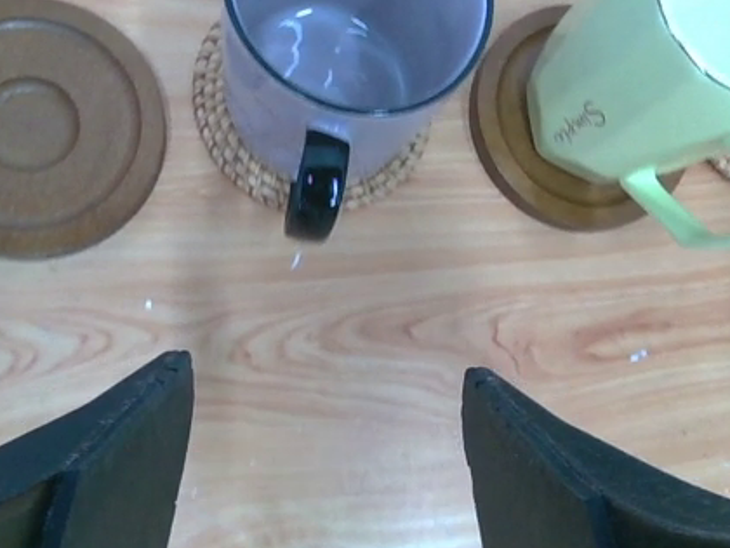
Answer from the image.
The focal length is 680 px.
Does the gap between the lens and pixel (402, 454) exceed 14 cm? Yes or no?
Yes
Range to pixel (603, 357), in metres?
0.317 m
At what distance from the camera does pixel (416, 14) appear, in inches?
10.5 in
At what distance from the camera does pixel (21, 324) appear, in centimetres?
26.4 cm
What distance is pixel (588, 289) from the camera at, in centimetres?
32.1 cm
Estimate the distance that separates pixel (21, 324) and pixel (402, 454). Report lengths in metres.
0.166 m
